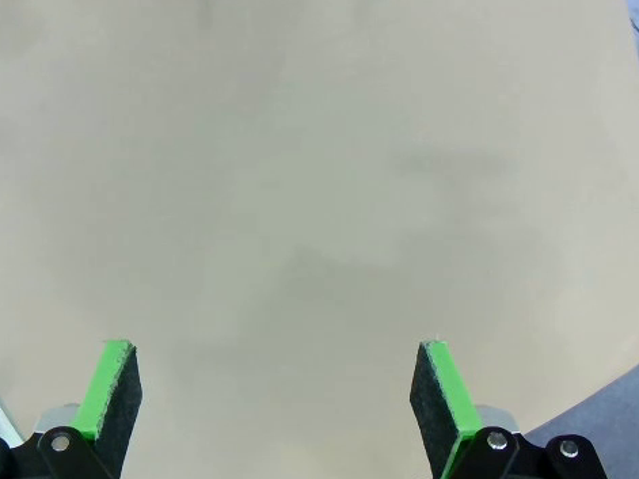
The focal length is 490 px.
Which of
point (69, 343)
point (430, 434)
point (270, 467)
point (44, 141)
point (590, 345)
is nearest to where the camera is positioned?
point (430, 434)

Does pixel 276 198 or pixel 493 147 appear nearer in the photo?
pixel 276 198

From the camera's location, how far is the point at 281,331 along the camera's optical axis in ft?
1.101

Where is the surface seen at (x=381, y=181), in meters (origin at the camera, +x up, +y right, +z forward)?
(0.039, 0.042, 0.326)

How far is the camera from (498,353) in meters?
0.384

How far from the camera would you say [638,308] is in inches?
16.59

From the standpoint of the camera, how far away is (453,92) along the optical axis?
12.70 inches

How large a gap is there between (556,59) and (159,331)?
35.9 cm

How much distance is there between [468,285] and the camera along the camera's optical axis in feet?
1.186

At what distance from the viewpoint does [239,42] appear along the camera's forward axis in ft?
0.931

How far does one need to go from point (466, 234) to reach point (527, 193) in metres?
0.061

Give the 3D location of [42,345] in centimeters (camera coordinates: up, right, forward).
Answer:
(-7.5, -19.3, 30.0)

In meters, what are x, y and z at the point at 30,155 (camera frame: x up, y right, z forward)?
(0.054, -0.182, 0.270)

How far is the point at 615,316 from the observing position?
413 mm

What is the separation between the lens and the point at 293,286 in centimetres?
33.0

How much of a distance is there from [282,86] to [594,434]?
6.565 feet

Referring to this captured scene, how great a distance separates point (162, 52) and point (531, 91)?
264 mm

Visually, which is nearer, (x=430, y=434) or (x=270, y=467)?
(x=430, y=434)

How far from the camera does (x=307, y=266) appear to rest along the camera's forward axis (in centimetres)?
32.8

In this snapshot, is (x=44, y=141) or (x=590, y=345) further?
(x=590, y=345)

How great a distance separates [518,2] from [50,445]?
38.1 cm

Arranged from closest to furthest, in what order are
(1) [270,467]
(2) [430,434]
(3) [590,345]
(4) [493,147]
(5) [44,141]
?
(2) [430,434], (5) [44,141], (4) [493,147], (1) [270,467], (3) [590,345]

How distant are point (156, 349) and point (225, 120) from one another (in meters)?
0.162
